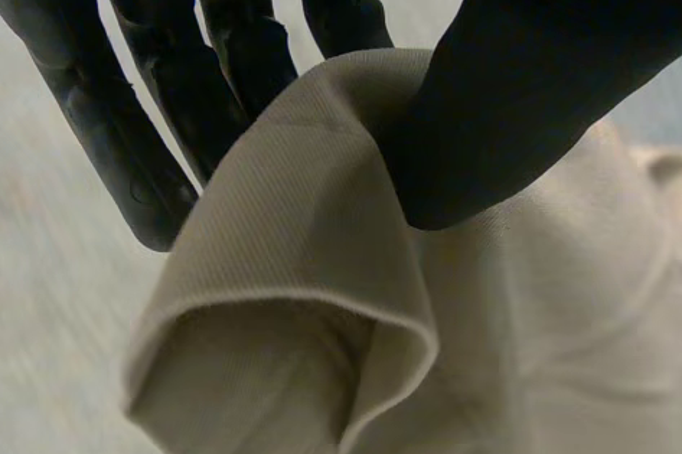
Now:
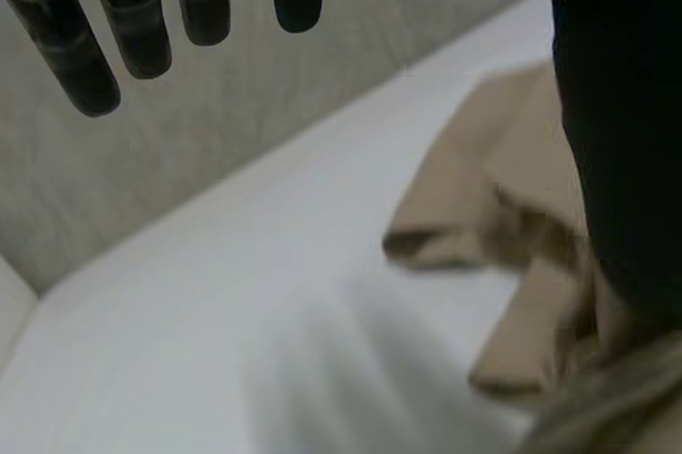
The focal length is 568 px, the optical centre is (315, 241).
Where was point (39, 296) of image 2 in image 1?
out of view
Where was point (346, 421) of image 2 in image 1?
out of view
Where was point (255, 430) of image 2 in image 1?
out of view
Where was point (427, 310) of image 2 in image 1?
out of view
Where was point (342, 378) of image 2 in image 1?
out of view
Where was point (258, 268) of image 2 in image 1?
out of view
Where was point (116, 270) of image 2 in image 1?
out of view
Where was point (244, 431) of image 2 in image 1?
out of view
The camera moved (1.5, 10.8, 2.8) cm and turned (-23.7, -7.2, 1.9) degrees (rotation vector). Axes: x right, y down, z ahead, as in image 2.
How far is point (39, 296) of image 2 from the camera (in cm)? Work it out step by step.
In image 1: out of view, so can't triangulate
Depth ≈ 73.5 cm
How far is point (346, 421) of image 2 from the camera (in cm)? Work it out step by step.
In image 1: out of view, so can't triangulate
Depth ≈ 25.5 cm
